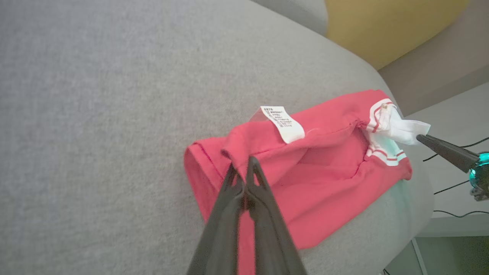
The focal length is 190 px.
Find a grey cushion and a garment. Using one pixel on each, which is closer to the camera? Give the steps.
Grey cushion: pixel (135, 76), depth ~ 15.0 cm
Garment: pixel (330, 171), depth ~ 22.7 cm
Depths: 15.0 < 22.7
Answer: grey cushion
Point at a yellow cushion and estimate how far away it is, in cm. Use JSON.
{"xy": [379, 28], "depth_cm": 58.1}
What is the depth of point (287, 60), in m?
0.27
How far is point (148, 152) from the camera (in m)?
0.14
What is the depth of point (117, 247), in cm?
11.2
